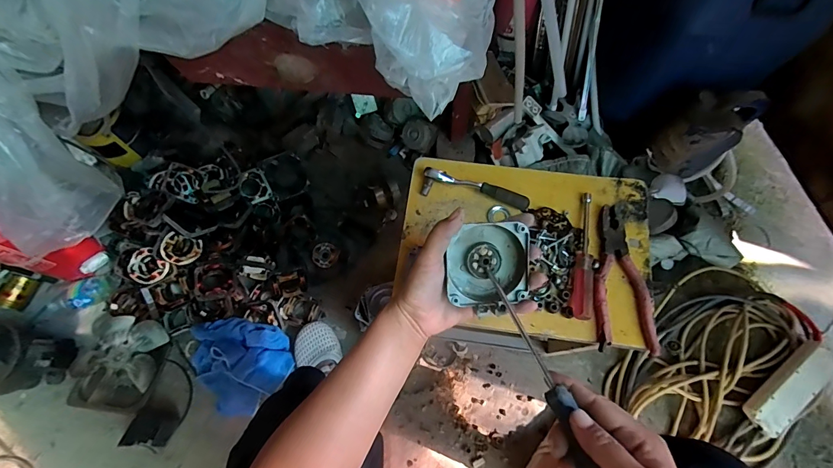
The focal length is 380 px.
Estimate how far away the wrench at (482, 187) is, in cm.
53.9
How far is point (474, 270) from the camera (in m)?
0.371
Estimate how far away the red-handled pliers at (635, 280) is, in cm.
49.6
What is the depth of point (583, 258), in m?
0.494
